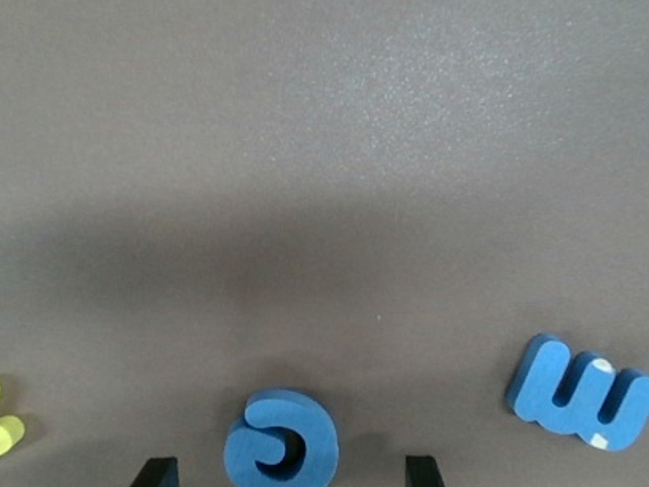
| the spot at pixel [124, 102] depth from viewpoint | 16.4 cm |
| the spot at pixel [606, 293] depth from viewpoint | 16.8 cm |
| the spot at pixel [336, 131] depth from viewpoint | 16.4 cm |
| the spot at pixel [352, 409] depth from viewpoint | 17.3 cm |
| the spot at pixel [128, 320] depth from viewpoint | 17.0 cm |
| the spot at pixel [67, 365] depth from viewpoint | 17.2 cm |
